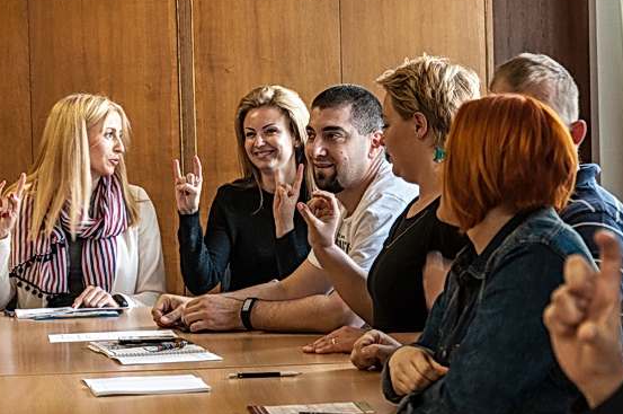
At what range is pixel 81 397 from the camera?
6.79ft

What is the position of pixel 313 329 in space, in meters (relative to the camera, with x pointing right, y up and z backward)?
(0.01, -0.35, -2.98)

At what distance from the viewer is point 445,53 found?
201 inches

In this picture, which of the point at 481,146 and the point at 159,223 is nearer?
the point at 481,146

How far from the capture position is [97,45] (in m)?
4.91

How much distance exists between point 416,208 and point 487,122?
0.94 meters

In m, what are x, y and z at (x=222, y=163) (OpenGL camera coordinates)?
(-0.43, 0.21, -4.96)

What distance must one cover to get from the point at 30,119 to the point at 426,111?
281 centimetres

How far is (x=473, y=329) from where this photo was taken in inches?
65.8

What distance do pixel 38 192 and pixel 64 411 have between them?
2.47 m

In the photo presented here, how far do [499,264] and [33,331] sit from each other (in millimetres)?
1981

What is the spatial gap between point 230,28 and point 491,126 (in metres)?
3.42

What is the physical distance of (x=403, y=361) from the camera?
1.86 m

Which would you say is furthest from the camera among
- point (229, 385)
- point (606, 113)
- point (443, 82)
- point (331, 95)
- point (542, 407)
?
point (606, 113)

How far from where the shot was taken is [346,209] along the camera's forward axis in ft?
11.3

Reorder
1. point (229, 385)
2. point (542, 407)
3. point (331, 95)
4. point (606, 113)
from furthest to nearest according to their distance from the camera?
point (606, 113)
point (331, 95)
point (229, 385)
point (542, 407)

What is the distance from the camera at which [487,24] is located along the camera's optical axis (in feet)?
16.6

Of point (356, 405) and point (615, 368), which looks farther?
point (356, 405)

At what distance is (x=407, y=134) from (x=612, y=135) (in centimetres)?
222

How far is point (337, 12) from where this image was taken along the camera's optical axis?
16.5 feet

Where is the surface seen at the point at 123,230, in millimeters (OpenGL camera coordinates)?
(-784, -99, -4325)

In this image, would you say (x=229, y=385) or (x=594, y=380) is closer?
(x=594, y=380)

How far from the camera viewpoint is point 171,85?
494cm
